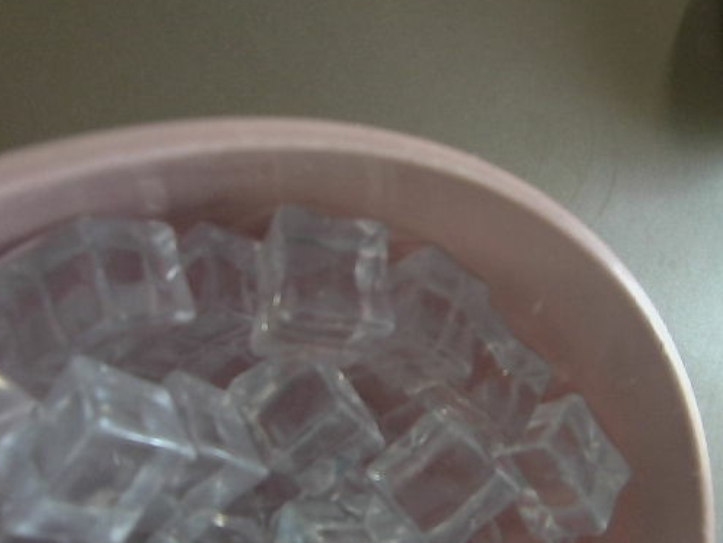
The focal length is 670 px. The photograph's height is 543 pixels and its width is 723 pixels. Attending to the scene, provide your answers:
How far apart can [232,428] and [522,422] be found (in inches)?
3.17

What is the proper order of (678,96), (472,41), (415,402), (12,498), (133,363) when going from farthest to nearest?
(678,96) → (472,41) → (415,402) → (133,363) → (12,498)

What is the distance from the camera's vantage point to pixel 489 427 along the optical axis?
178 millimetres

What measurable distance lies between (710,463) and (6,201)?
0.32 metres

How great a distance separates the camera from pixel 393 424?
17.8cm

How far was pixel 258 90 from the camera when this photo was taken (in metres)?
0.18

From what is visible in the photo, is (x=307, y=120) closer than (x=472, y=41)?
Yes

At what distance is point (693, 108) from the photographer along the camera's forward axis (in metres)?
0.28

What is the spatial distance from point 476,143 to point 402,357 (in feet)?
0.28

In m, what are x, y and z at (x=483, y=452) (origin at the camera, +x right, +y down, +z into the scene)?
(0.032, 0.047, 0.172)

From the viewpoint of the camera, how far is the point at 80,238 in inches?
5.71

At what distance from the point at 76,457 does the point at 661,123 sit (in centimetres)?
24.3

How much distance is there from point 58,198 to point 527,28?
15.8 cm

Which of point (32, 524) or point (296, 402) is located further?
point (296, 402)

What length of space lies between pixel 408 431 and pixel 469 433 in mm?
16

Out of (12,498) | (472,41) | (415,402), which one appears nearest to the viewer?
(12,498)

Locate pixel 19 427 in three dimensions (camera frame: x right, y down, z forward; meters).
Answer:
(-0.064, 0.029, 0.129)

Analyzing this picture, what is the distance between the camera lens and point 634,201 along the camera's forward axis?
0.27 meters

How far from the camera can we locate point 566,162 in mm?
244

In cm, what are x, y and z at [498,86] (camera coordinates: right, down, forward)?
(4.6, -6.2, 22.3)

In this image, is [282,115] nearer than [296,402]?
No

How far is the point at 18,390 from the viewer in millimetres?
131

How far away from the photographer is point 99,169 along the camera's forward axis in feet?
0.53
